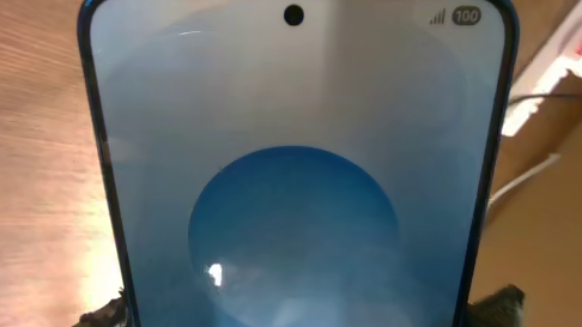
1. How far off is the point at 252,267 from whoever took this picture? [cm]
Somewhere near 8.5 cm.
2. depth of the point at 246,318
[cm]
I'd estimate 8.8 cm.
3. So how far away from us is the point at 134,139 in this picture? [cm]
7.8 cm.
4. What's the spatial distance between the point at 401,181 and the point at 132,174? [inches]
approx 2.1 in
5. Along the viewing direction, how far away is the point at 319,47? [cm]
Approximately 7.2 cm.
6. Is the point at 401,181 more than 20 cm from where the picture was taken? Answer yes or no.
No
